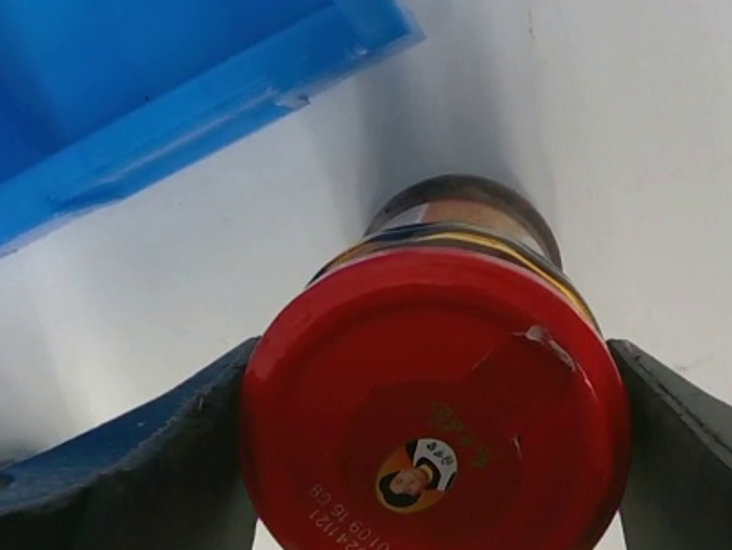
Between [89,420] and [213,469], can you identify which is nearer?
[213,469]

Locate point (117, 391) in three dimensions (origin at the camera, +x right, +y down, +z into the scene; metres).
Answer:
(-0.094, 0.044, 0.282)

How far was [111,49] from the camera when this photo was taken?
0.249 m

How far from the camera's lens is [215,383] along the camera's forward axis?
0.388 feet

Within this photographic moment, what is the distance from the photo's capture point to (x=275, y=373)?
4.56 inches

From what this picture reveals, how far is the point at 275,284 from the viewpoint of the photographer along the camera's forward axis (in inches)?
10.22

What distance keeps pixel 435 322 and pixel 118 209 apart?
7.32 inches

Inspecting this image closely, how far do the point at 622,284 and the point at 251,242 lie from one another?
0.130 meters

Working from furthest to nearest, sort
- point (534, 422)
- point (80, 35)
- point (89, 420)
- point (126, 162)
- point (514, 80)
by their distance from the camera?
1. point (89, 420)
2. point (80, 35)
3. point (514, 80)
4. point (126, 162)
5. point (534, 422)

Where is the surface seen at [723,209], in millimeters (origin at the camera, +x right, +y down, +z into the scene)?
(118, -22, 223)

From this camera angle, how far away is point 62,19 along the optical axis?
25.0 centimetres

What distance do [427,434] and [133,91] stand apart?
7.30 inches

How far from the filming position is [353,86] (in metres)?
0.238

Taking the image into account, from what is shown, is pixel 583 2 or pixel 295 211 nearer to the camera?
pixel 583 2

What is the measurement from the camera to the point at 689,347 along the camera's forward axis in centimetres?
23.6

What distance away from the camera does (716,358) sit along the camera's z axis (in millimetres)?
235

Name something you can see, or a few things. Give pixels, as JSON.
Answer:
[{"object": "red-lidded dark glass jar", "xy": [445, 358]}]

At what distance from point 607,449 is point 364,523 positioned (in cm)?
4.2
